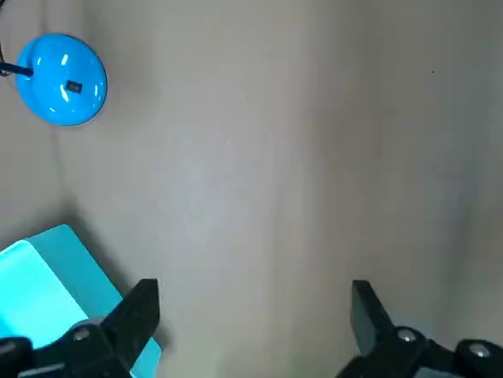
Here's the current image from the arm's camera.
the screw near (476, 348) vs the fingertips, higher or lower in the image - lower
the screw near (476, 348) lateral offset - 6.5 cm to the right
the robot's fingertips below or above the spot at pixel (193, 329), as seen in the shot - above
